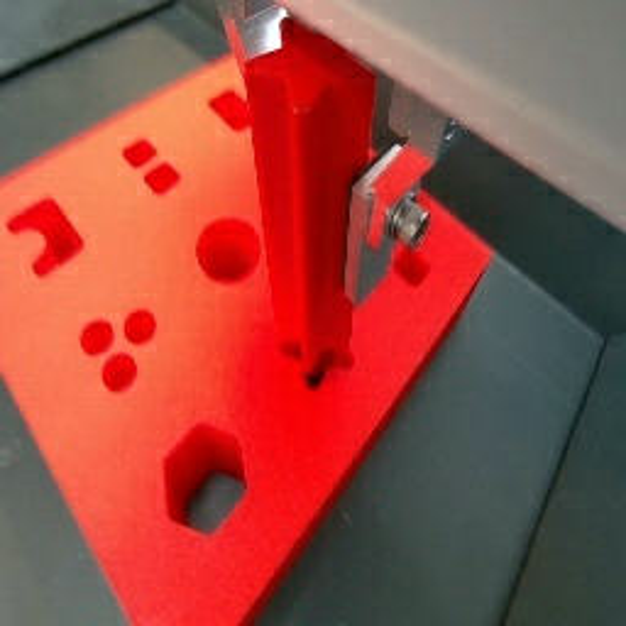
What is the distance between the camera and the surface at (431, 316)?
Approximately 8.2 in.
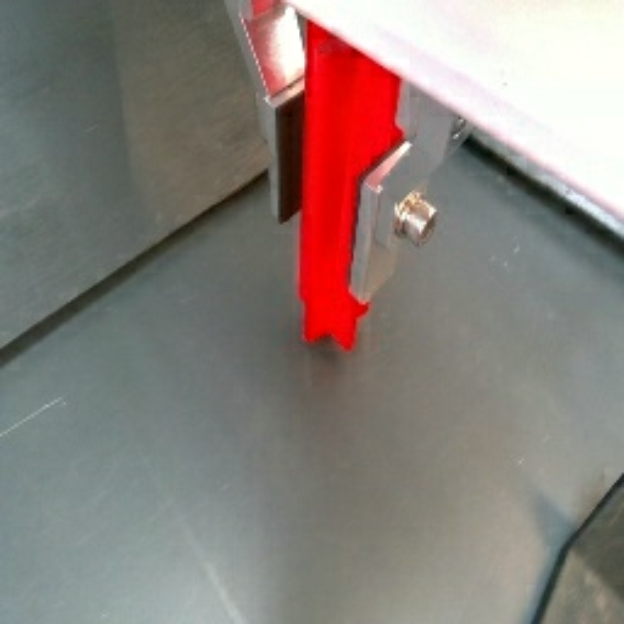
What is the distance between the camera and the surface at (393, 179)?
Approximately 4.4 in.
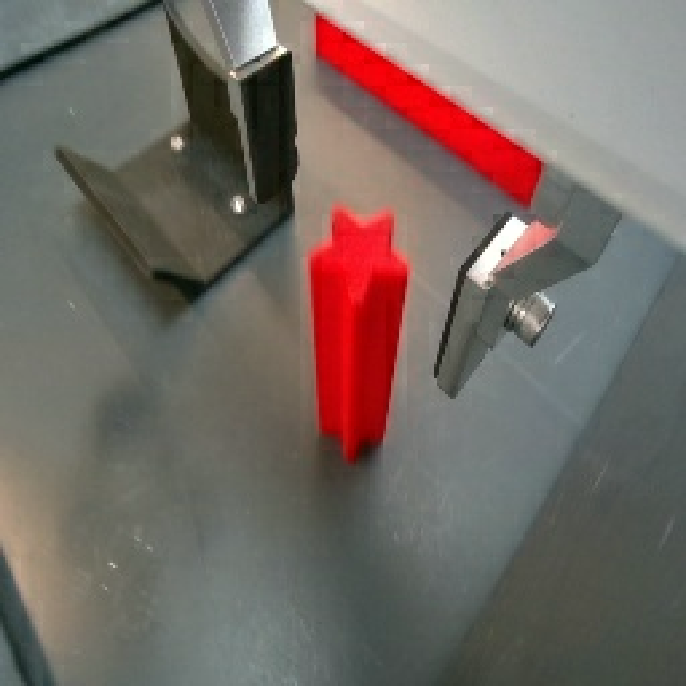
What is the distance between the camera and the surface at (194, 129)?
Approximately 13.0 in.
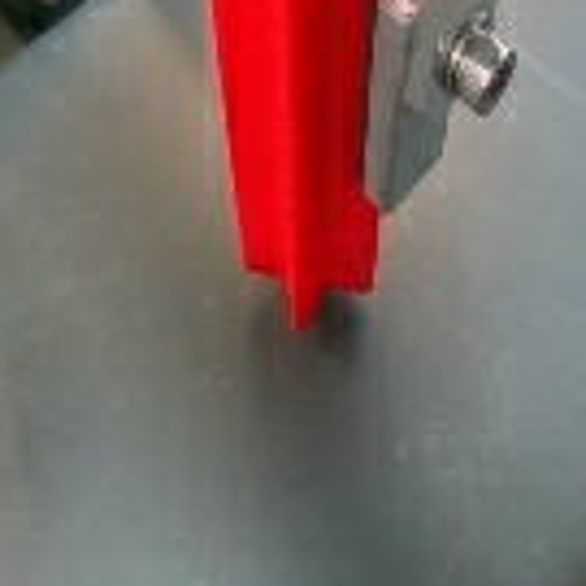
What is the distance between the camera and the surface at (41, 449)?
Approximately 6.9 in.
